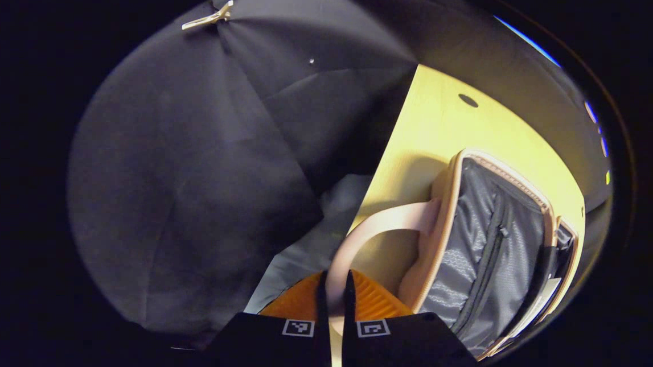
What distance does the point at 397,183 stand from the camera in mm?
175

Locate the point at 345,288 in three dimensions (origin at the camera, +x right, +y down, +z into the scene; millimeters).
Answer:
(12, 80, 106)

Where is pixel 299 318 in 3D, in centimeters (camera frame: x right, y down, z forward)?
(-1.5, 7.6, 6.7)

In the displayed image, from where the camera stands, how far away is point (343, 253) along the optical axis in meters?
0.12

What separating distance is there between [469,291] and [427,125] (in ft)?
0.79

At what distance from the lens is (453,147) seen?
19.6 centimetres

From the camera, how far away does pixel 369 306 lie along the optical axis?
8.0 centimetres

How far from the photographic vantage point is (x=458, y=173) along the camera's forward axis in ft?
0.40

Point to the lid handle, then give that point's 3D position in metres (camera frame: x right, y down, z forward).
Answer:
(372, 230), at (0.034, 0.039, 0.130)

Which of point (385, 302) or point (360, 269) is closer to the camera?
point (385, 302)

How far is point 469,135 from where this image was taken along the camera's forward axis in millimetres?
208

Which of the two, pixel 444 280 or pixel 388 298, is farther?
pixel 444 280

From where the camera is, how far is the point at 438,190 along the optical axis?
15.8cm

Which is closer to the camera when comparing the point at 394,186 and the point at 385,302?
the point at 385,302

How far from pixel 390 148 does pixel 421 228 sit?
0.11m

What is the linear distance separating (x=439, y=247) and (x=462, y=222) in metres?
0.06

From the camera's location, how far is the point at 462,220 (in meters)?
0.14

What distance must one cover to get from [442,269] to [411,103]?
0.25 meters
